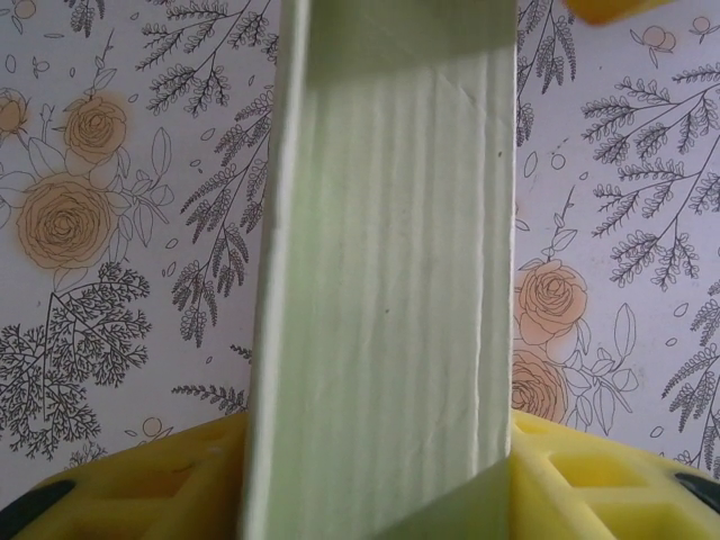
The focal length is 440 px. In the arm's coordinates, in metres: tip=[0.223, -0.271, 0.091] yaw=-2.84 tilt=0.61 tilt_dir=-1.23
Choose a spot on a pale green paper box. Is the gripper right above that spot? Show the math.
Pale green paper box: at (380, 385)
Going straight down, the gripper lands at: (372, 431)
Error right in the picture: about 0.002 m
Error up in the picture: about 0.012 m
Picture right, in the arm's axes = (cos(yaw), sin(yaw)) = (cos(-2.84), sin(-2.84)) = (-0.955, -0.297)
Picture up, in the arm's axes = (-sin(yaw), cos(yaw)) = (0.297, -0.955)
Move = error right * picture right + error up * picture up = 0.002 * (-0.955, -0.297) + 0.012 * (0.297, -0.955) = (0.002, -0.012) m
Goal = tip + move = (0.223, -0.271) + (0.002, -0.012) = (0.225, -0.283) m
Distance to move = sqrt(0.002^2 + (-0.012)^2) = 0.012 m
Lined up (within 0.02 m)? 0.012 < 0.02, so yes
